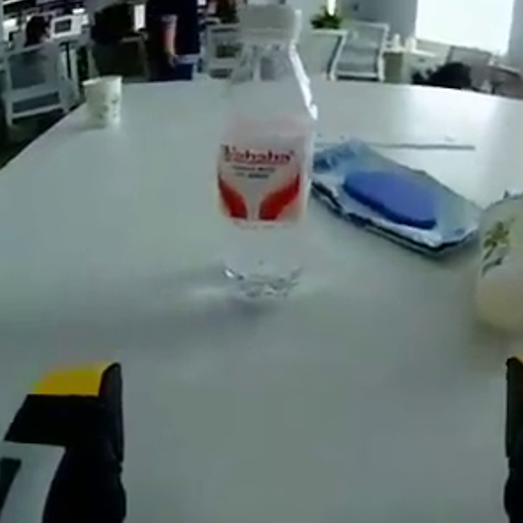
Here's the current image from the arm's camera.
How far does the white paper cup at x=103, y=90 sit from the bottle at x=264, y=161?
50.8 centimeters.

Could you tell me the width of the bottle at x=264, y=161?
4.8 centimeters.

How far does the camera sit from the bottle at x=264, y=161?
18.8 centimeters.

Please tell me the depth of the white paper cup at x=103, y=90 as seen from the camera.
54.7 centimeters.

